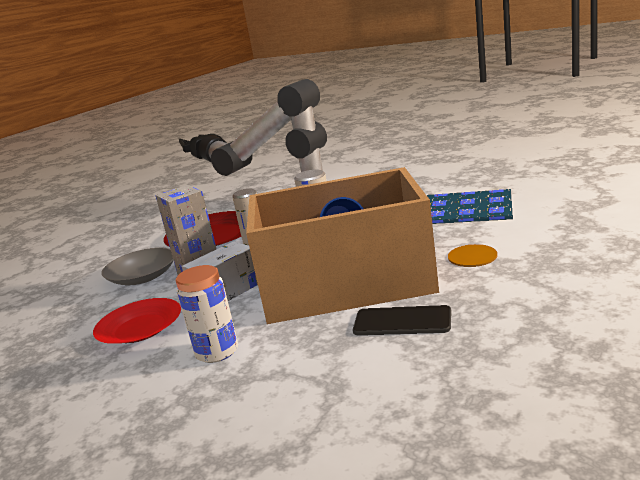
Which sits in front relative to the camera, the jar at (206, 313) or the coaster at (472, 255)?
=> jar
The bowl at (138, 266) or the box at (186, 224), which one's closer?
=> box
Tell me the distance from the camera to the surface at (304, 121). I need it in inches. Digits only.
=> 58.6
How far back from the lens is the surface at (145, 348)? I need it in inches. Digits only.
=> 41.7
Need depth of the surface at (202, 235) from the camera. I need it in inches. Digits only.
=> 47.4
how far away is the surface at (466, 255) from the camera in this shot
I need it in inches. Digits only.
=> 46.3
